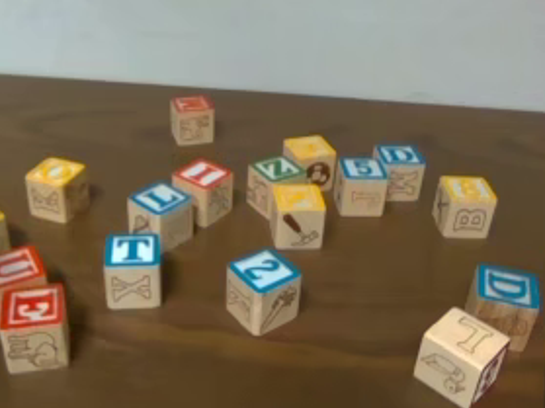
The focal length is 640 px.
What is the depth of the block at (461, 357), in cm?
30.4
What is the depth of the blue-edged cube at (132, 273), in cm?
35.6
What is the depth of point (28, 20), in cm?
61.2
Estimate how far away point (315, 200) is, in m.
0.398
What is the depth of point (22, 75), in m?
0.642
